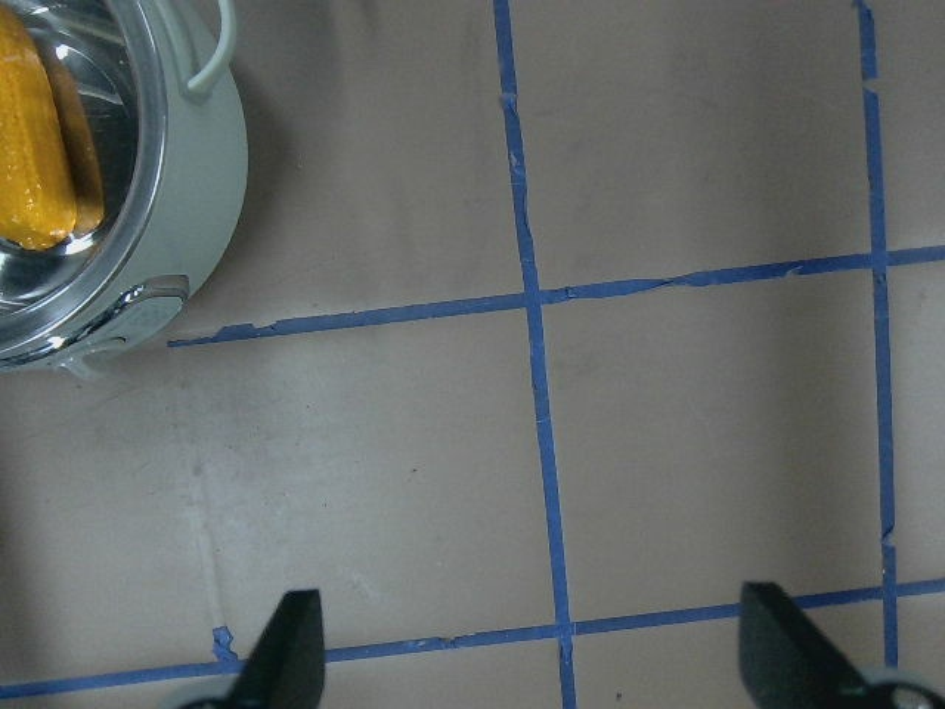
lateral move to align with the corn near x=37, y=192: Left by 25 cm
TCP vertical move in camera frame for the corn near x=37, y=192: Up
tool tip to the corn near x=37, y=192 along axis: 22 cm
